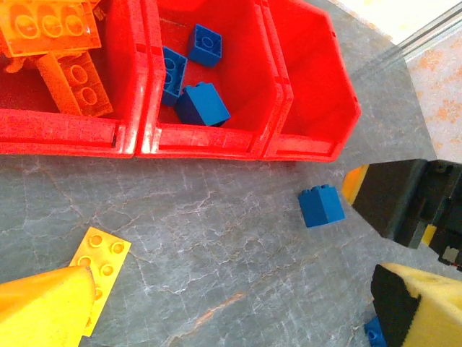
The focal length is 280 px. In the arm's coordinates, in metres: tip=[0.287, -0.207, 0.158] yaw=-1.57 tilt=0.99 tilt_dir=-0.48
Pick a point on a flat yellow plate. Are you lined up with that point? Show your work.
Flat yellow plate: at (100, 264)
Where the gripper would land if it went straight down: (118, 286)
Error right in the picture: about -0.016 m
Error up in the picture: about 0.014 m
Picture right, in the arm's axes = (cos(yaw), sin(yaw)) = (cos(-1.57), sin(-1.57)) = (0.001, -1.000)
Picture up, in the arm's axes = (-sin(yaw), cos(yaw)) = (1.000, 0.001)
Move = error right * picture right + error up * picture up = -0.016 * (0.001, -1.000) + 0.014 * (1.000, 0.001) = (0.014, 0.016) m
New position = tip + move = (0.287, -0.207) + (0.014, 0.016) = (0.301, -0.191) m
Distance to move = sqrt(0.014^2 + 0.016^2) = 0.021 m
Lined up (within 0.02 m)? 0.021 >= 0.02, so no
